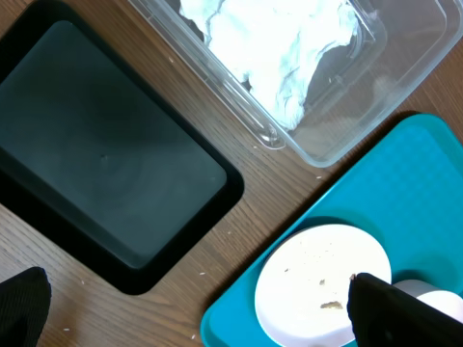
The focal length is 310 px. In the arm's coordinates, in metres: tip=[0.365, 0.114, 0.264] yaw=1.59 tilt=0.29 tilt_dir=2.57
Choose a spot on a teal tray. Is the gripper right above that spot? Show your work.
Teal tray: pixel (415, 194)
Going straight down, the gripper lands at: (162, 153)
Offset right in the image ≈ 0.334 m
Offset up in the image ≈ -0.057 m
Image right, in the arm's axes = (cos(yaw), sin(yaw)) = (cos(1.59), sin(1.59)) = (-0.019, 1.000)
Image up, in the arm's axes = (-sin(yaw), cos(yaw)) = (-1.000, -0.019)
Move = offset right × image right + offset up × image up = 0.334 × (-0.019, 1.000) + (-0.057) × (-1.000, -0.019) = (0.051, 0.335) m
New position = tip + move = (0.365, 0.114) + (0.051, 0.335) = (0.416, 0.449) m
Length of the move = √(0.051² + 0.335²) = 0.339 m
Lined up (within 0.02 m)? 0.339 ≥ 0.02, so no
